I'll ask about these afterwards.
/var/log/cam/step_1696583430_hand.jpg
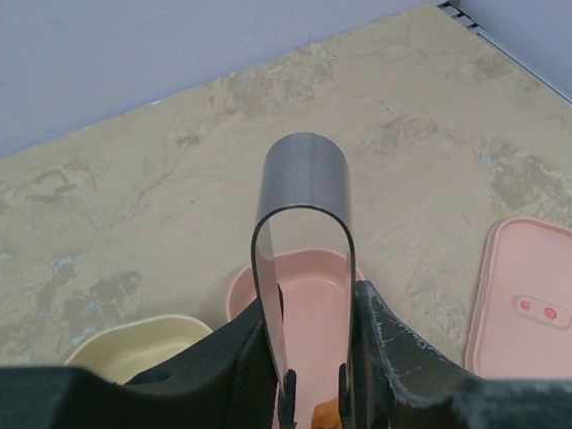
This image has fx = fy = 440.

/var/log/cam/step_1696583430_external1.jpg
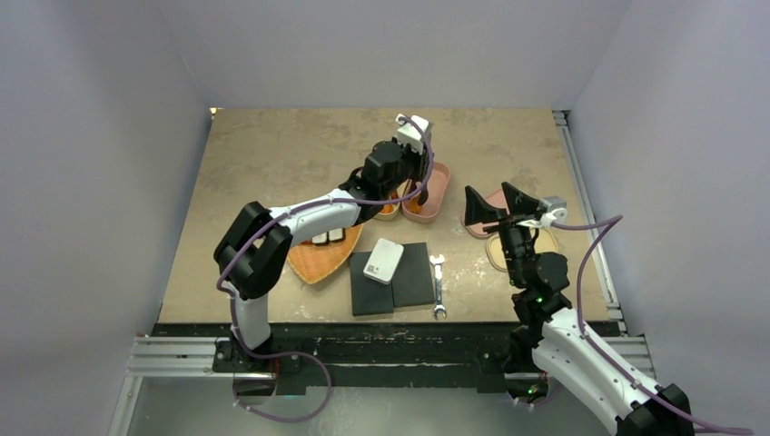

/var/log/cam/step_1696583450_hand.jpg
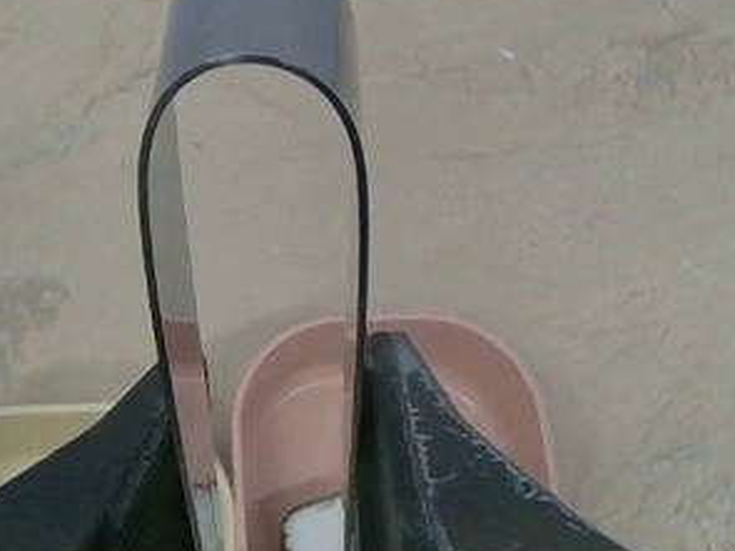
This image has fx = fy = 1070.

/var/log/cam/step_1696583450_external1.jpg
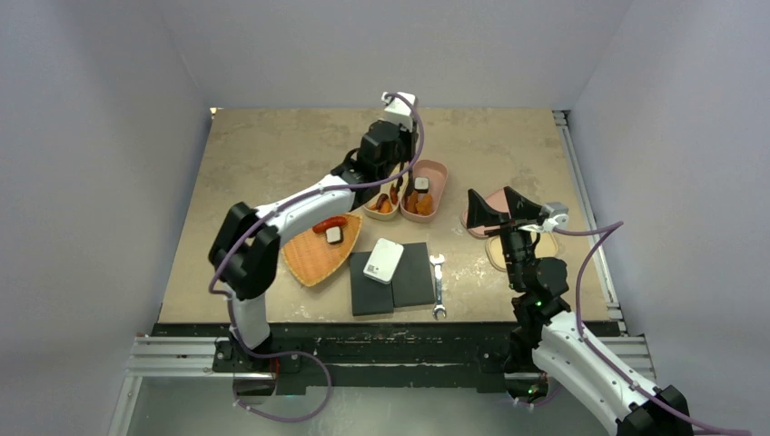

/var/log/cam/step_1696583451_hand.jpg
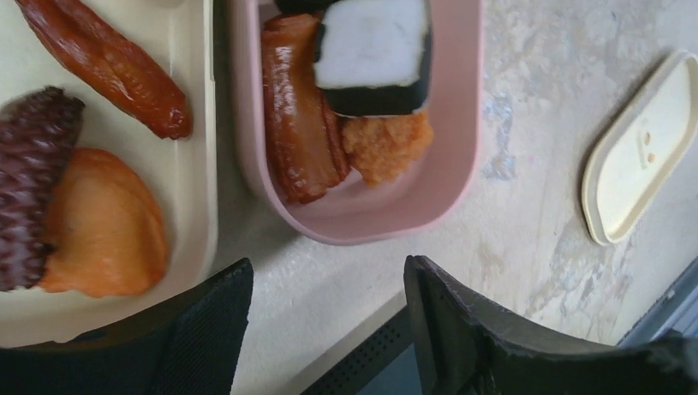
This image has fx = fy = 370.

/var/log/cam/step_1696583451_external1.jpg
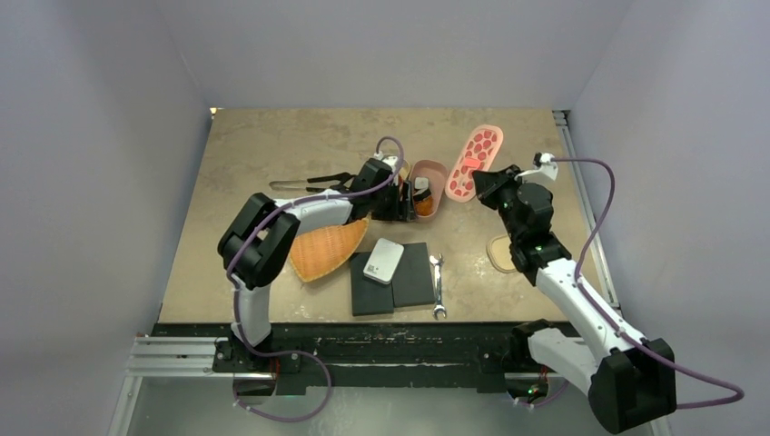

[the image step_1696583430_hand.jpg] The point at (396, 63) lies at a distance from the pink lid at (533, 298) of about 32.2cm.
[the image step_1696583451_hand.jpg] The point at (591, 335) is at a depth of 33.7cm.
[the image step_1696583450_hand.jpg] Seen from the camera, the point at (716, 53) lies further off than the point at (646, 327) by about 6.7cm.
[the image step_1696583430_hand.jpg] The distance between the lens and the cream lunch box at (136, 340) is 32.1cm.
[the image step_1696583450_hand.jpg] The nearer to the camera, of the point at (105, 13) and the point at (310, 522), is the point at (310, 522).
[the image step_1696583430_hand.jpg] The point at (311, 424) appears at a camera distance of 30.1cm.
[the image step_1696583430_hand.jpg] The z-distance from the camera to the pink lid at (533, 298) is 34.3cm.
